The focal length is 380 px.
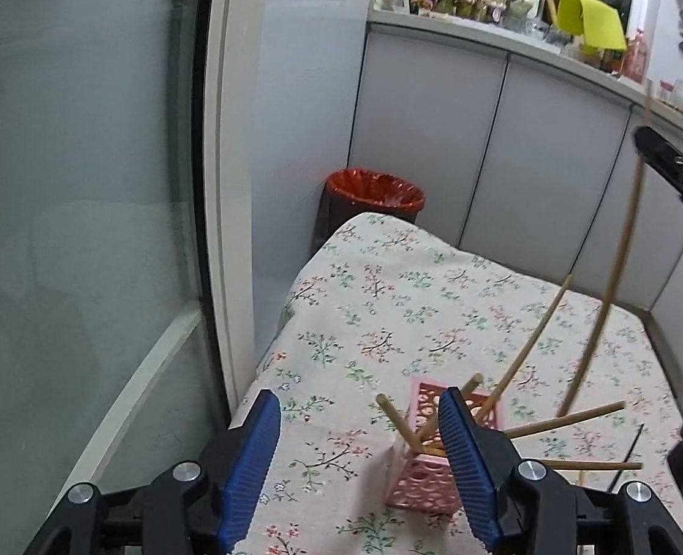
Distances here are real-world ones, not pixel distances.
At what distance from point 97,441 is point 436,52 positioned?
3.570 feet

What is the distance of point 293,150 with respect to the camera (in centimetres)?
70.6

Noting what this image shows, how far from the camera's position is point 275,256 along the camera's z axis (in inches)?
30.19

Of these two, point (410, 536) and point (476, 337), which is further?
point (476, 337)

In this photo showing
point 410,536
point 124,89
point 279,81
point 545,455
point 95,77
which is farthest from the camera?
point 279,81

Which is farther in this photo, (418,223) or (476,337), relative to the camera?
(418,223)

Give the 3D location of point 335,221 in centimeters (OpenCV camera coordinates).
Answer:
(-1.6, -14.2, 95.2)

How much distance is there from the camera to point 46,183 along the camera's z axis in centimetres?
12.6

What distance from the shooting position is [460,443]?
96mm

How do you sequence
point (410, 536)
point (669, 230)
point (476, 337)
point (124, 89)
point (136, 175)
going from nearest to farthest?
1. point (124, 89)
2. point (136, 175)
3. point (410, 536)
4. point (476, 337)
5. point (669, 230)

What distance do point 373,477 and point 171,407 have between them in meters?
0.189

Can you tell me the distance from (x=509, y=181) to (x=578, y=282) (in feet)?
1.437

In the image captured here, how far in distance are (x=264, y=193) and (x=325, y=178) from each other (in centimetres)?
35.3

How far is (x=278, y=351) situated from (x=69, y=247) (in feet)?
0.898

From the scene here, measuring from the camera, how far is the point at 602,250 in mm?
1021

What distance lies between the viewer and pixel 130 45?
0.474 ft

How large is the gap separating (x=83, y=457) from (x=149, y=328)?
10.0 cm

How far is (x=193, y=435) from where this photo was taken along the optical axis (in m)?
0.308

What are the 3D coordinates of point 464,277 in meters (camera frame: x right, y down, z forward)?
(0.200, -0.001, 0.596)

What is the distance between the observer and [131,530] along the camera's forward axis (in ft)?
0.193

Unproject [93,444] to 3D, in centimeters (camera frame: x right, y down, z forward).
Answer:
(-14.6, 9.3, 16.9)

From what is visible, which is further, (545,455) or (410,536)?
(545,455)

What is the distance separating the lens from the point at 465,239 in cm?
115.4
